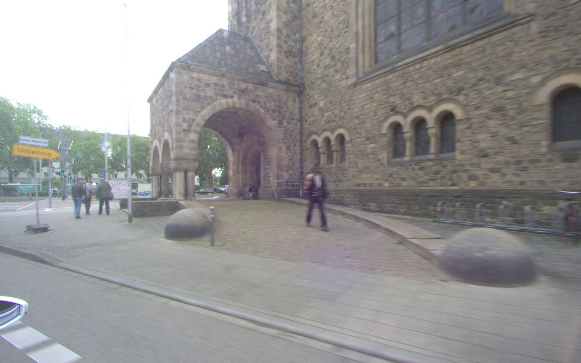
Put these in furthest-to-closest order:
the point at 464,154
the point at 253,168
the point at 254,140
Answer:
the point at 253,168 > the point at 254,140 > the point at 464,154

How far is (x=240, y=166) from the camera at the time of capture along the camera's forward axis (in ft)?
68.4

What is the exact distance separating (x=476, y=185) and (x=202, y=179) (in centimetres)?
7388

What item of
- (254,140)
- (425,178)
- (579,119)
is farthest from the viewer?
(254,140)

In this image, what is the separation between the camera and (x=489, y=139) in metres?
9.31

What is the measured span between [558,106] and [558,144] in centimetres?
100

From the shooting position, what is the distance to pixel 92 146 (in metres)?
75.7

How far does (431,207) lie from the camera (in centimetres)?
1074

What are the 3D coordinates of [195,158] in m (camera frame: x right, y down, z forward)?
(-4.48, -1.27, 14.01)

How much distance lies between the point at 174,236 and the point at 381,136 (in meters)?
9.10

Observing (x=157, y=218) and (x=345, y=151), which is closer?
(x=157, y=218)

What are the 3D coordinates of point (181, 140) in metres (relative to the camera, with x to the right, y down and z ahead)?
(-5.05, -2.06, 13.69)

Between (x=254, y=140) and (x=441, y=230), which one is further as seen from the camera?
(x=254, y=140)

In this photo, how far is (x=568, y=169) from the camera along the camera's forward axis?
7779 millimetres

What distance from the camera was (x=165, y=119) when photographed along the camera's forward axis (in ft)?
50.7

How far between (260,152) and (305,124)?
4.26 meters

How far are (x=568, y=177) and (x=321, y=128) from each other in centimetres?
1039

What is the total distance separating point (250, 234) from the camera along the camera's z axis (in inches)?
325

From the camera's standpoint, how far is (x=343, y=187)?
14.7 m

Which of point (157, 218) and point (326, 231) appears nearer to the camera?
point (326, 231)

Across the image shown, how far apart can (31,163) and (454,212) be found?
93.1 m

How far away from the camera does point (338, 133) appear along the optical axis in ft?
49.1

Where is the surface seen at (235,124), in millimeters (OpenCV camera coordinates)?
(-3474, -3790, 18742)
